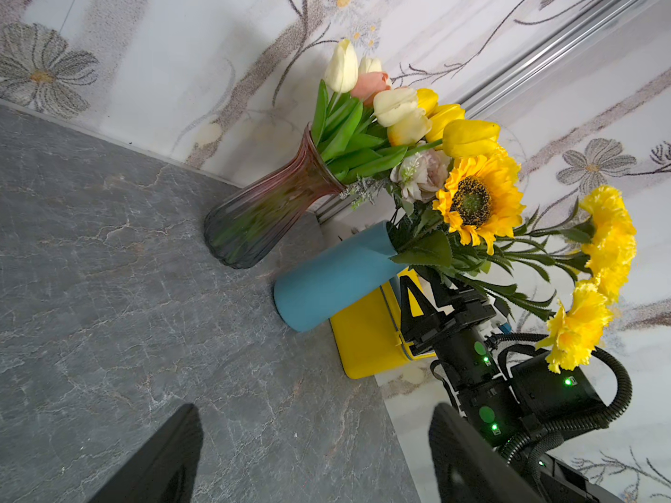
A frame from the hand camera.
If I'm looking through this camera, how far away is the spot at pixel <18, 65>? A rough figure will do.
12 in.
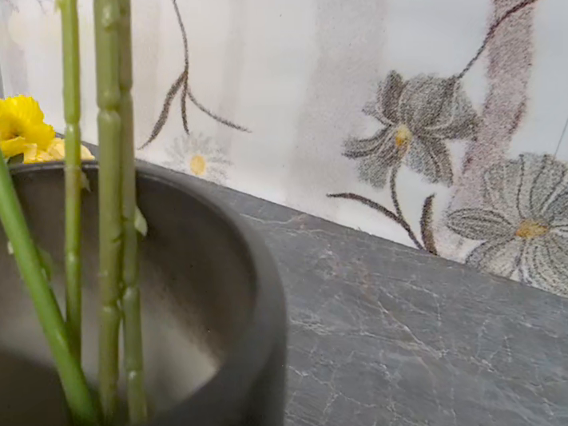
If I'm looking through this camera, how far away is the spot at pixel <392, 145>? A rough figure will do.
19 in.
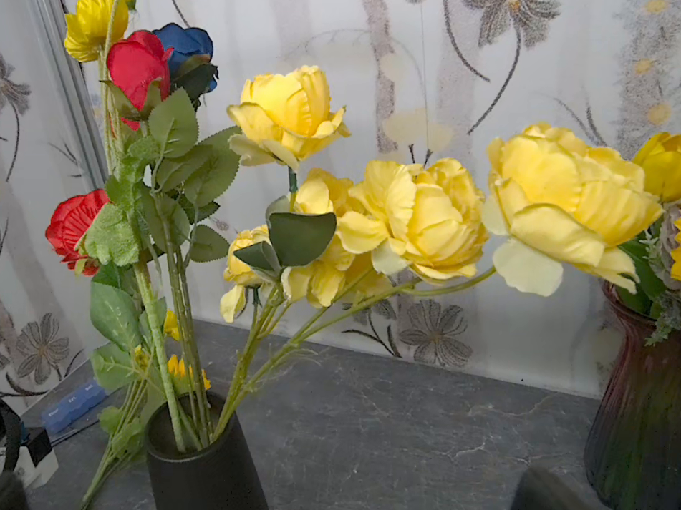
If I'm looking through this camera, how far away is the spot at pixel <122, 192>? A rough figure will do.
13 in.
